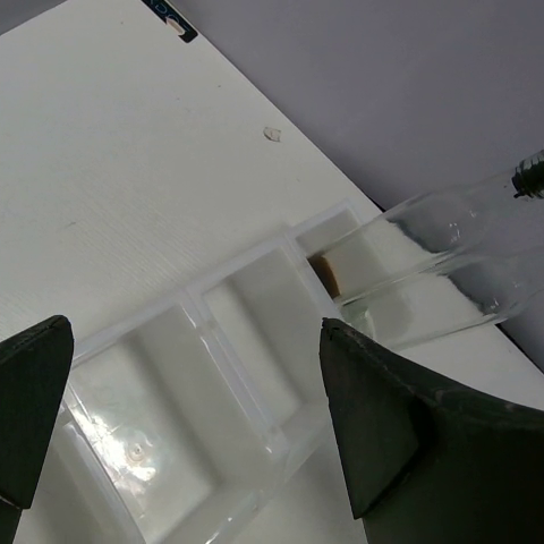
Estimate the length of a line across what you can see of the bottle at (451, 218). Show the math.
True size: about 4.9 cm
Edges: (439, 191), (466, 249)
Apparent size = sqrt((466 - 439)^2 + (249 - 191)^2) = 64 px
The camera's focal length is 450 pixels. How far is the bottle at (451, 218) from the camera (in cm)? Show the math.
Depth = focal length * true size / apparent size = 450 * 4.9 / 64 = 34.5 cm
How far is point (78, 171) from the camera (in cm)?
40.2
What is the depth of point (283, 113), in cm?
62.1
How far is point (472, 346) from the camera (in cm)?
63.6
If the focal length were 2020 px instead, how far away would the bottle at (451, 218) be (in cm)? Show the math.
Depth = focal length * true size / apparent size = 2020 * 4.9 / 64 = 154.7 cm
